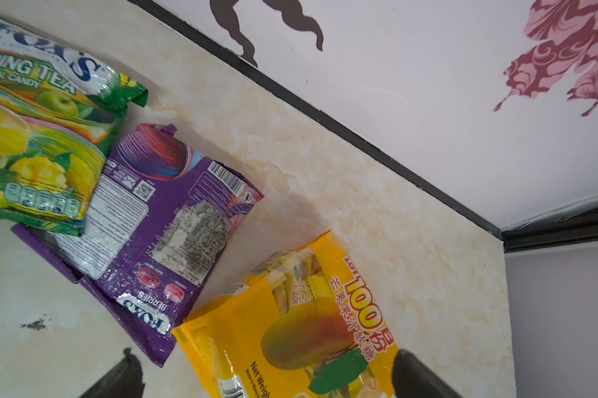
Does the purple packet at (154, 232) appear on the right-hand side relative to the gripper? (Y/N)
N.
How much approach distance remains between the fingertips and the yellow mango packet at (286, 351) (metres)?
Still 0.06 metres.
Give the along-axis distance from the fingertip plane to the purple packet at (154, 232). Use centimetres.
11 centimetres forward.
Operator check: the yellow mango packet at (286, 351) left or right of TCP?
My answer: right.
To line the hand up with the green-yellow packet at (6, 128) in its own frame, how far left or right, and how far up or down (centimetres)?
The gripper should go 17 centimetres left and 6 centimetres up.
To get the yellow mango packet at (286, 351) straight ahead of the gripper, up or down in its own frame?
Shift down.
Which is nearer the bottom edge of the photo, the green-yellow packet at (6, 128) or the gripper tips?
The gripper tips are nearer the bottom of the photo than the green-yellow packet at (6, 128).
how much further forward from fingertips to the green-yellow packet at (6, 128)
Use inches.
5 inches from the fingertips.
